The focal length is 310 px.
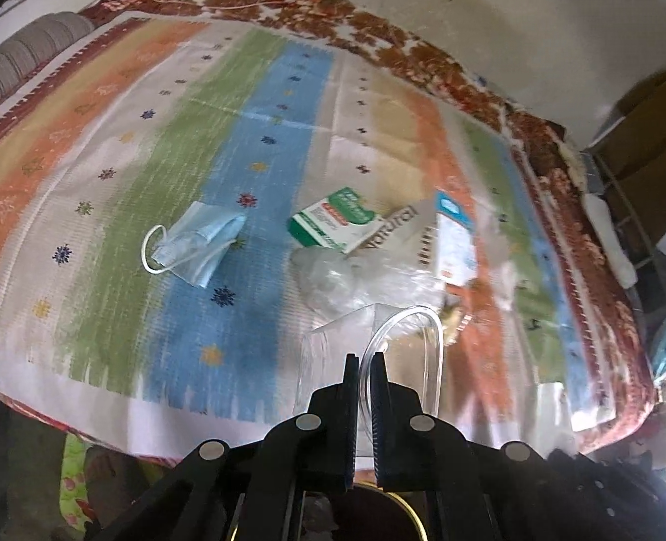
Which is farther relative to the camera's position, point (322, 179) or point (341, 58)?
point (341, 58)

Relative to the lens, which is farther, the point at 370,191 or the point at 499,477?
the point at 370,191

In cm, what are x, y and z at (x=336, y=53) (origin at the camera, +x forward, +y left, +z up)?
(65.7, 0.7, 56.5)

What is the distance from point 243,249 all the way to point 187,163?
14.4 centimetres

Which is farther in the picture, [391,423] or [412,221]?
[412,221]

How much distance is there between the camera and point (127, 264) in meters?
0.252

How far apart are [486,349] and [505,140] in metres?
0.798

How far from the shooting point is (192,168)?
0.334 m

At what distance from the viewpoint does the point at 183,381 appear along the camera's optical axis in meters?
0.225

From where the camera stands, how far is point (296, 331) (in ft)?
0.941

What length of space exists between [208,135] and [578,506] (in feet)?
1.534

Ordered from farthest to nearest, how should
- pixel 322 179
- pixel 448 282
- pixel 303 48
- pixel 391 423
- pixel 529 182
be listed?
pixel 529 182 > pixel 303 48 > pixel 322 179 > pixel 448 282 > pixel 391 423

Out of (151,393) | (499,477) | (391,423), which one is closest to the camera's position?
(499,477)

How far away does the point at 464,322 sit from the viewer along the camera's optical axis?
1.245 ft

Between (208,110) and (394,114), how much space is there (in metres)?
0.381

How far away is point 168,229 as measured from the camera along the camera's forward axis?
11.29 inches

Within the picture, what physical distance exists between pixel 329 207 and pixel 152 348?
24.1 centimetres

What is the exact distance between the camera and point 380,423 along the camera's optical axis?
0.082 m

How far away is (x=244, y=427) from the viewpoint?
9.01 inches

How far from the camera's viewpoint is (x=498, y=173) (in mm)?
685

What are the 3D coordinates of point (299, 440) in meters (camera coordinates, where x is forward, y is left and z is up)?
(0.074, 0.010, -0.045)

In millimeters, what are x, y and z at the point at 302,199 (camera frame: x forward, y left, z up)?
(373, 38, 88)

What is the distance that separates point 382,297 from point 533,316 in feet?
1.183
